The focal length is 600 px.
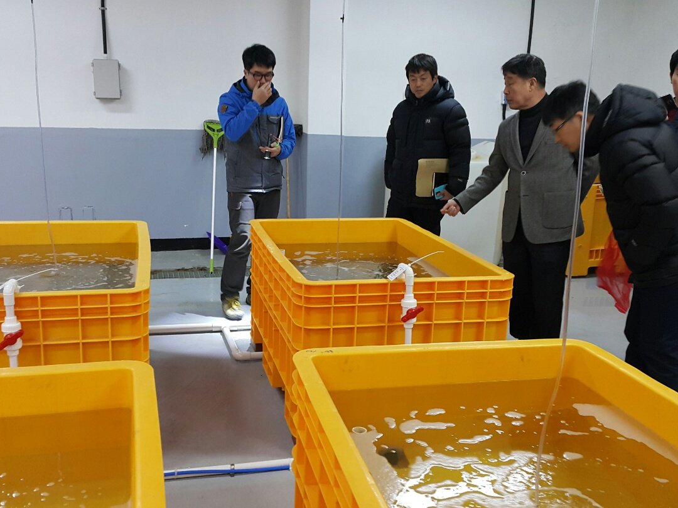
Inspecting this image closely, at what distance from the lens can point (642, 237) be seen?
175 cm

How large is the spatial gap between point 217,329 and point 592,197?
2.73 meters

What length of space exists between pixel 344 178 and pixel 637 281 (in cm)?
304

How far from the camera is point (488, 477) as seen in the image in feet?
3.54

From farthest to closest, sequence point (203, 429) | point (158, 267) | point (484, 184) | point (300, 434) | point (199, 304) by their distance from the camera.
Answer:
point (158, 267)
point (199, 304)
point (484, 184)
point (203, 429)
point (300, 434)

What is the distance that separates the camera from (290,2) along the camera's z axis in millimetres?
4552

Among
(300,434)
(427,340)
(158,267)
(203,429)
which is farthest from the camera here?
(158,267)

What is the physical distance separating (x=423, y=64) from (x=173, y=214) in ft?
8.52

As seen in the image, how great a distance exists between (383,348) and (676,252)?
1.02 meters

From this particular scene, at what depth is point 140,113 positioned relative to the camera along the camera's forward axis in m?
4.44

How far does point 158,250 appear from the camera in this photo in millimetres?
4742

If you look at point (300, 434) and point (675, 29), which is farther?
point (675, 29)

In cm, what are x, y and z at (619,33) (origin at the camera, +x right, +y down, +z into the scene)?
(213, -168, 468)

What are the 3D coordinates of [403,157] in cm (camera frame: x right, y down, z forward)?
(32, -48, 303)

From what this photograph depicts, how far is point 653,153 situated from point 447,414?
3.07 feet

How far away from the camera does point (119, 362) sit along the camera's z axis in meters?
1.12

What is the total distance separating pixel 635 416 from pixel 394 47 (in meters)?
3.80

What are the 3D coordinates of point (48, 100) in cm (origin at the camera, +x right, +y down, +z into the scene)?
(-208, -110, 424)

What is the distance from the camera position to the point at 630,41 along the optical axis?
15.3 ft

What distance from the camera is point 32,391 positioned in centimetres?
108

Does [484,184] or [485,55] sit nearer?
[484,184]

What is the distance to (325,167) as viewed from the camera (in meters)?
4.57

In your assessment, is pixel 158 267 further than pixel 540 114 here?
Yes
